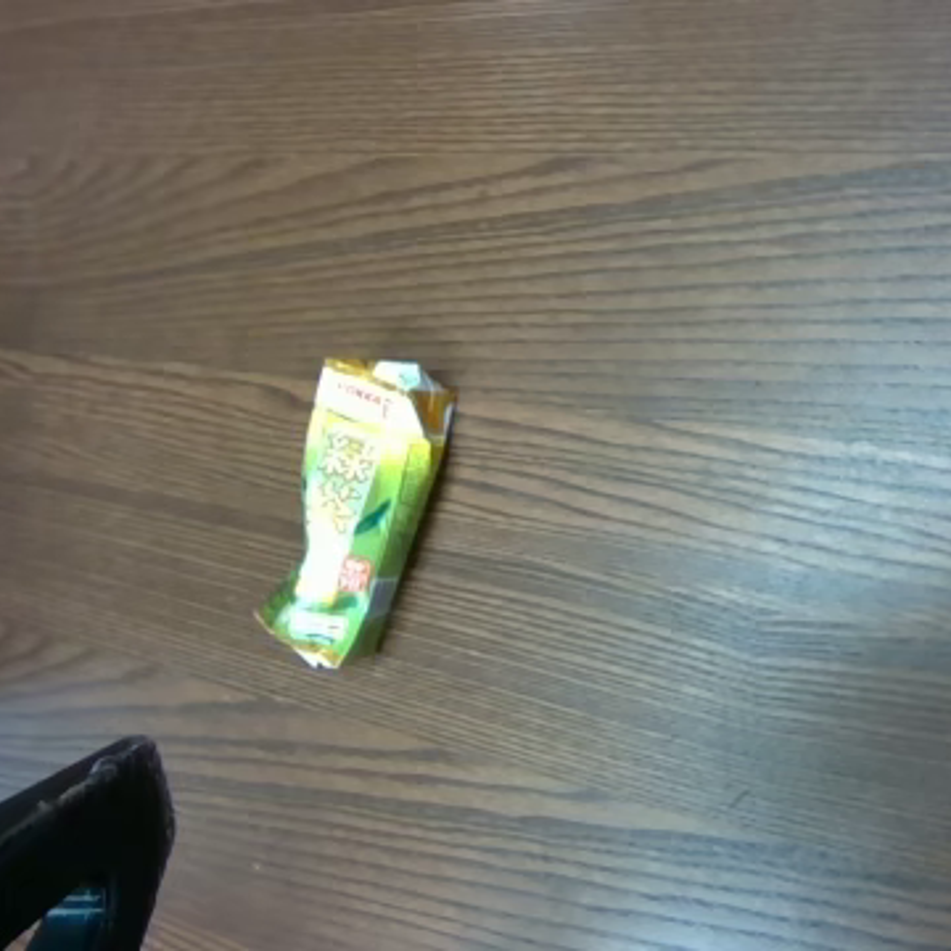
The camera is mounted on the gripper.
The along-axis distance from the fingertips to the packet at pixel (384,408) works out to 28.9cm.
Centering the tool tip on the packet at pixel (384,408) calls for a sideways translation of 8.9cm left.
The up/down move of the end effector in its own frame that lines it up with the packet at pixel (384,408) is 6.3cm down.
